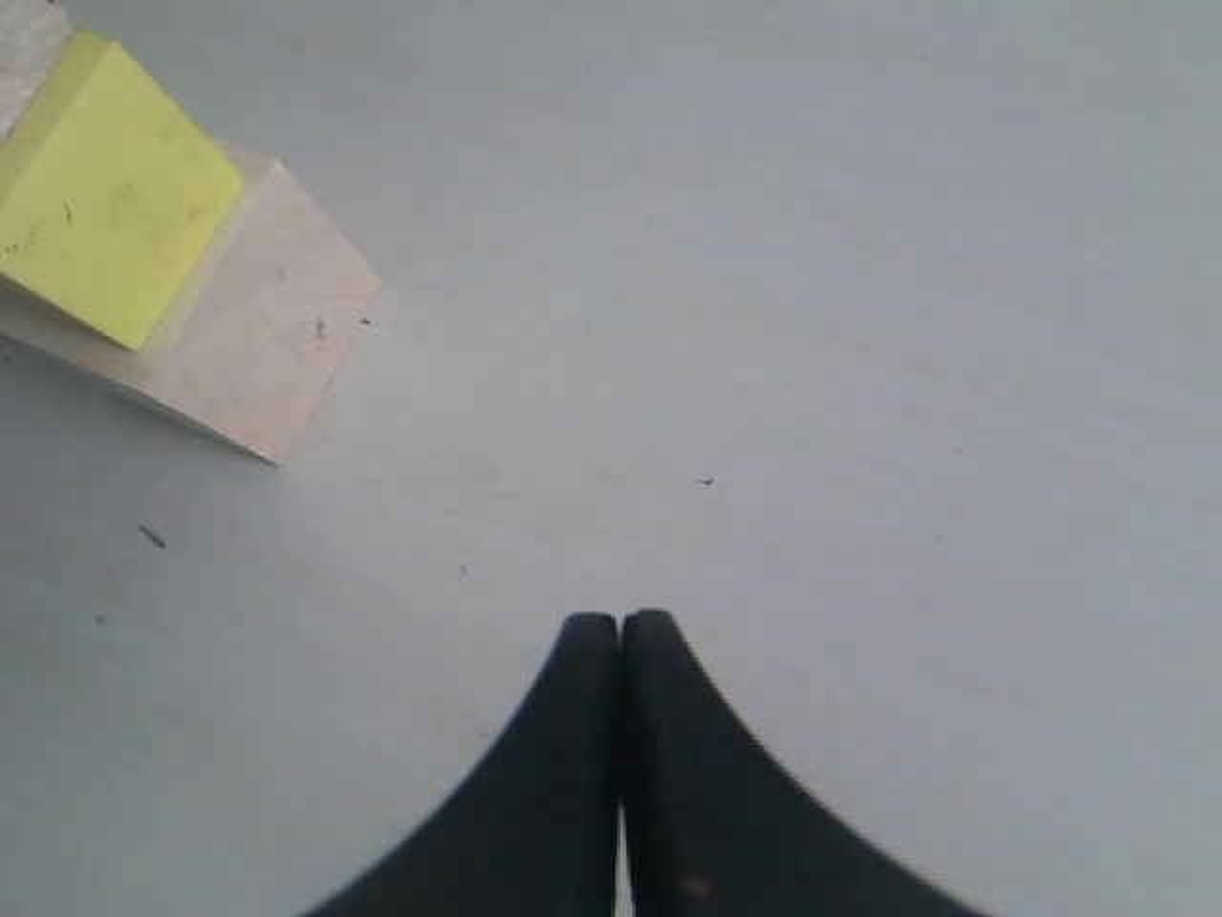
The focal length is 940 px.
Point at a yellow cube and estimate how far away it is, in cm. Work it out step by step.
Position in the image: (117, 190)
Opposite edges: (40, 296), (166, 96)
Size in the image = sqrt((166 - 40)**2 + (296 - 96)**2) = 236 px
Actual size ~ 6.0 cm
Distance from the camera = focal length * actual size / size in the image = 940 * 6.0 / 236 = 23.9 cm
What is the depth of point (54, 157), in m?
0.222
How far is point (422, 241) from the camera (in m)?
0.357
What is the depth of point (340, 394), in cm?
34.2
